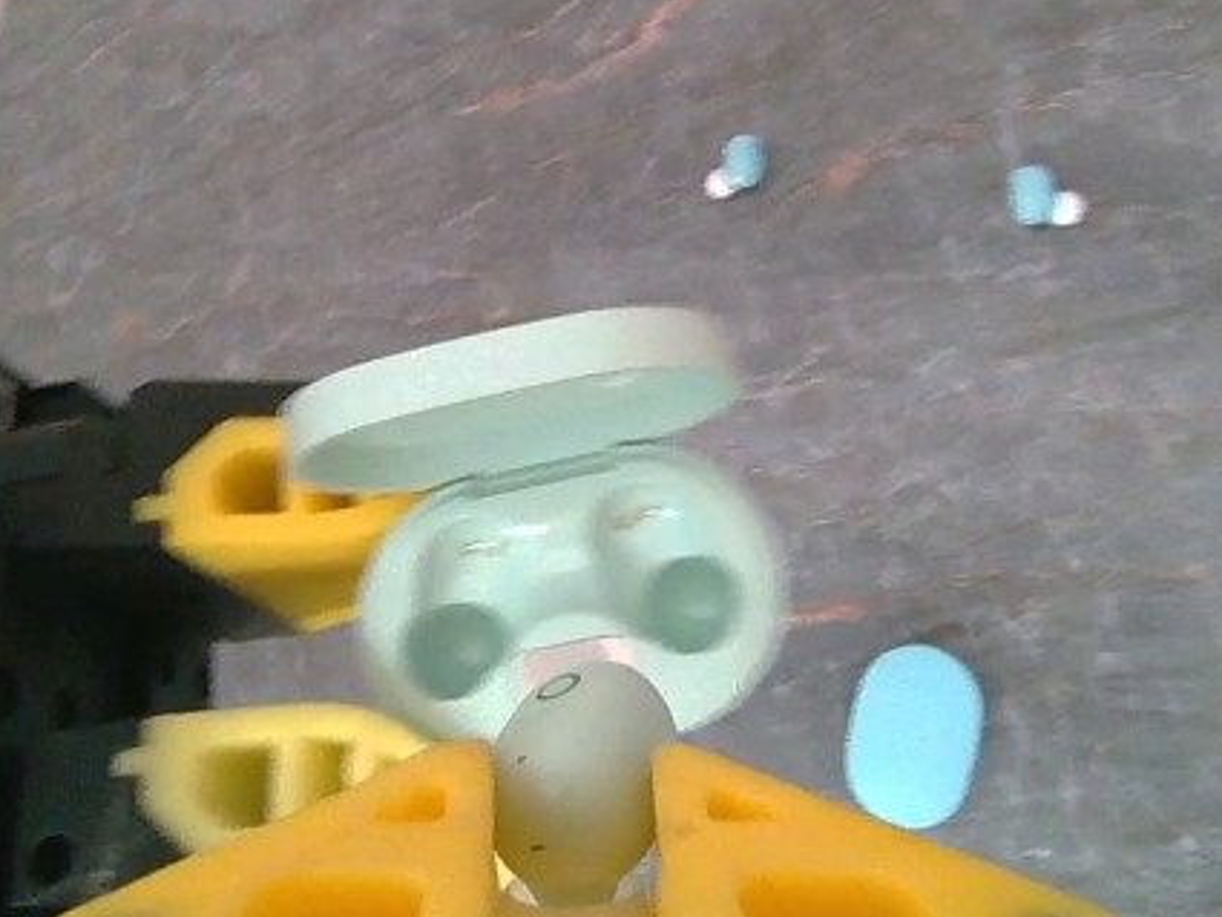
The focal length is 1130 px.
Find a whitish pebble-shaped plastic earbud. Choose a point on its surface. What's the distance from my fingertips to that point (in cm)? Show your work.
Where the fingertips would meet: at (585, 801), depth ≈ 9.3 cm
Whitish pebble-shaped plastic earbud: at (573, 754), depth ≈ 8.6 cm
Ahead = object depth − fingertip depth = 8.6 − 9.3 = -0.7 cm
Right of the fingertips ≈ -0.1 cm
Down from the fingertips ≈ -0.6 cm
Distance = √(ahead² + right² + down²) = √((-0.7)² + (-0.1)² + (-0.6)²) = 0.9 cm
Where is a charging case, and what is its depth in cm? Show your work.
Pixel: (564, 530)
Edge pixels: (360, 588), (742, 491)
Apparent size = √((742 − 360)² + (588 − 491)²) = 394 px
Physical size ≈ 5.6 cm
Distance from the camera = focal length × physical size ÷ apparent size = 1130 × 5.6 ÷ 394 = 16.1 cm
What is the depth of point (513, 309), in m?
0.494
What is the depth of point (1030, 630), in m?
0.380
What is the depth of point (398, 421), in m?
0.132
